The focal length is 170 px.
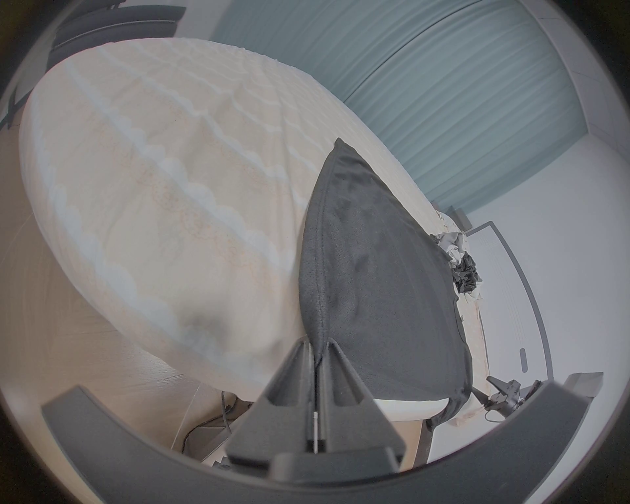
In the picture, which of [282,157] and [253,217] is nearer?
[253,217]

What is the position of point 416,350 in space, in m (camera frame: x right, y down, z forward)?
(0.134, 0.129, 0.184)

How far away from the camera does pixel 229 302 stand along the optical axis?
0.092m

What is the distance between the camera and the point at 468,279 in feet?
2.148

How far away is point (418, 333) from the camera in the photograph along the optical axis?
0.201 meters

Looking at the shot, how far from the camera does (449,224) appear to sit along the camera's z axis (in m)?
1.196

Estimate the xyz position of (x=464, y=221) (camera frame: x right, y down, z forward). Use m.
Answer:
(1.614, -0.329, 1.451)

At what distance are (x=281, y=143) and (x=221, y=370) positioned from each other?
0.239m

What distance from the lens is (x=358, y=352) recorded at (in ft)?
0.416

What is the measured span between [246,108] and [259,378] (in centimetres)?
30.3

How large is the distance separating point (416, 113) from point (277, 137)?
1644 mm

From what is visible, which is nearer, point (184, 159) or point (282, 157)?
point (184, 159)

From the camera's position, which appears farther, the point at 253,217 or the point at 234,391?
the point at 253,217

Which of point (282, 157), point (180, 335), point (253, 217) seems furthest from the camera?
point (282, 157)

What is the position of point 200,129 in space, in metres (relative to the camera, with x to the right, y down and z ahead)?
(-0.108, -0.117, 0.123)

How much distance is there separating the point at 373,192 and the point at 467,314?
2.582 feet

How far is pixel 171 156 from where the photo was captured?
9.5cm

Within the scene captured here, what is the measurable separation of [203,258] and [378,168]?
540 millimetres

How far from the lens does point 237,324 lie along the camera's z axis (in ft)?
0.296

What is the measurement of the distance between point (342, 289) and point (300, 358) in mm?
83

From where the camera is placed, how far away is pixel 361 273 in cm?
17.3

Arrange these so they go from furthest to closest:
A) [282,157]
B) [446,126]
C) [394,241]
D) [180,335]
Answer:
[446,126] → [394,241] → [282,157] → [180,335]

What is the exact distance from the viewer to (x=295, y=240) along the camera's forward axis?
14.4 cm
